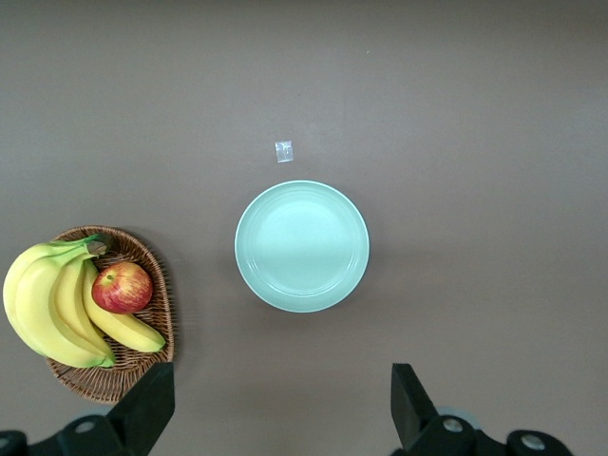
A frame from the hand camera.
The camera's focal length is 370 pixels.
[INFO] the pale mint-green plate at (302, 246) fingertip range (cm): 39.9
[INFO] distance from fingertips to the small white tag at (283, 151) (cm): 42.6
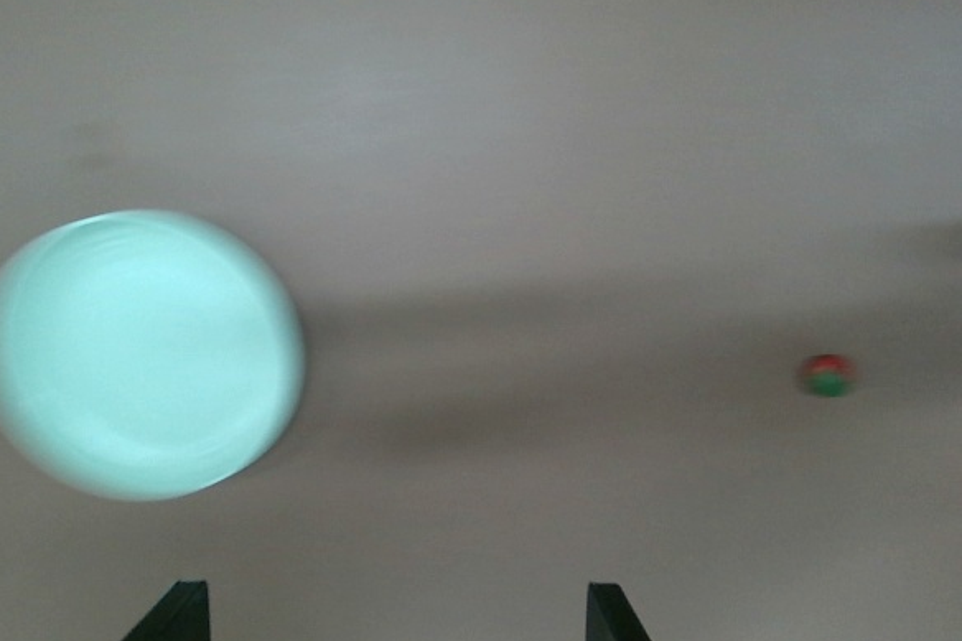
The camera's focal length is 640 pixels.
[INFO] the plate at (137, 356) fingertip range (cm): 35.9
